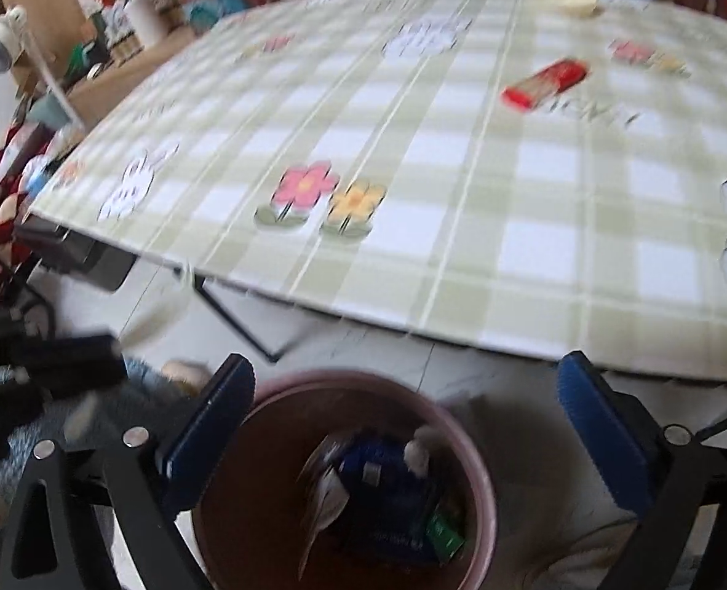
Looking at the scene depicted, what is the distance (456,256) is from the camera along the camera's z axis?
16.9cm

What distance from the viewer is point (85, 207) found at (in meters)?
0.311

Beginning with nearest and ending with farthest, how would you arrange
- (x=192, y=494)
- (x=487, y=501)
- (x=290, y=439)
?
1. (x=192, y=494)
2. (x=487, y=501)
3. (x=290, y=439)

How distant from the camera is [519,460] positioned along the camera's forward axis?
20.94 inches

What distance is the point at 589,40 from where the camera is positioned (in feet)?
0.822

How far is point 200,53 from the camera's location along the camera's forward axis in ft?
1.602

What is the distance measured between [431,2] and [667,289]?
44.3cm

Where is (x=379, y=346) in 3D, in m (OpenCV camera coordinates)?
(0.028, 0.096, 0.704)

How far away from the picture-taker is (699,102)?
0.584 feet

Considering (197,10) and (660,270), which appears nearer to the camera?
(660,270)

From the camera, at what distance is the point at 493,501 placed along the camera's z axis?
0.237m

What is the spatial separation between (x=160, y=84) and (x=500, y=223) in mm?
557

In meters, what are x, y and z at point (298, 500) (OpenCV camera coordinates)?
(-0.087, 0.261, 0.425)

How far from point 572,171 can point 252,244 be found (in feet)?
0.602

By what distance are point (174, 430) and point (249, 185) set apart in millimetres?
194

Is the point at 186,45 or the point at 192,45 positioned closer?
the point at 192,45

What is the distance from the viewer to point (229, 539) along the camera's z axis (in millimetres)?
293

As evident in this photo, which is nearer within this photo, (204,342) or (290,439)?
(290,439)

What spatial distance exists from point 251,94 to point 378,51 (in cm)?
13.0

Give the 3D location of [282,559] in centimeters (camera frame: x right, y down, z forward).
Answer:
(-9.6, 28.8, 33.1)

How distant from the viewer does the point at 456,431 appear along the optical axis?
27.1cm

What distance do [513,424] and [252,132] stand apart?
56.1 centimetres

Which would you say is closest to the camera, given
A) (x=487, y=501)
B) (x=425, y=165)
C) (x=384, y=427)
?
(x=425, y=165)
